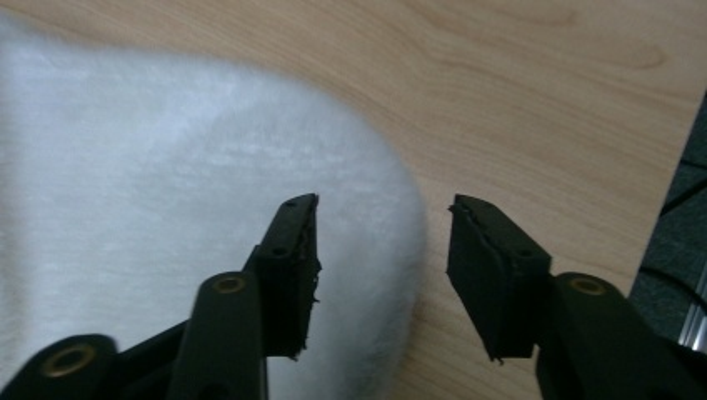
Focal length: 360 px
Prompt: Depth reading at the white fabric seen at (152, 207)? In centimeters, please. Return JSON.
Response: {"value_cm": 15.0}

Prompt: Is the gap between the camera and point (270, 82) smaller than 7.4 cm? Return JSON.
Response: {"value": false}

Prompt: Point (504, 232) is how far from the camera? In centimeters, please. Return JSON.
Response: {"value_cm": 8.1}

